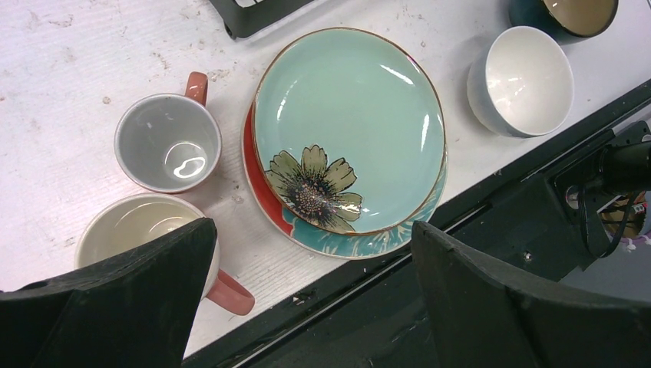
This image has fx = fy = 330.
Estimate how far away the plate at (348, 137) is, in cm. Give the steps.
True span ≈ 19.7 cm
Edges: (348, 28), (348, 234)
Apparent span = 234 - 28 = 206 px
Depth = focal length × true span / apparent span = 330 × 19.7 / 206 = 31.6 cm
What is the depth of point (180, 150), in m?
0.302
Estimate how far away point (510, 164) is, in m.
0.415
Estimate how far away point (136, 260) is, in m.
0.093
